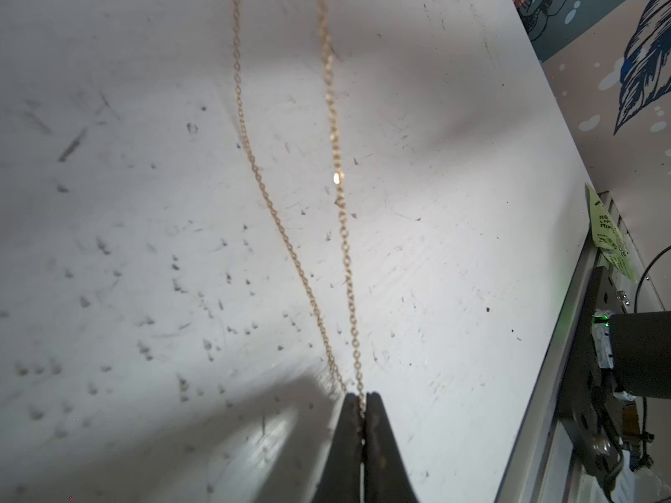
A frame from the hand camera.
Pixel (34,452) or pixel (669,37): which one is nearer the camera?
Pixel (34,452).
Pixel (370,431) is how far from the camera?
Maybe 7.6 centimetres.
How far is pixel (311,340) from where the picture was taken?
Depth: 10.8 centimetres.
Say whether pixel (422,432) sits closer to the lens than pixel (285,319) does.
no
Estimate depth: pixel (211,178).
It's about 10.3 centimetres away.
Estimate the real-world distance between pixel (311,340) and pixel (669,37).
Best guess: 53.7 centimetres.
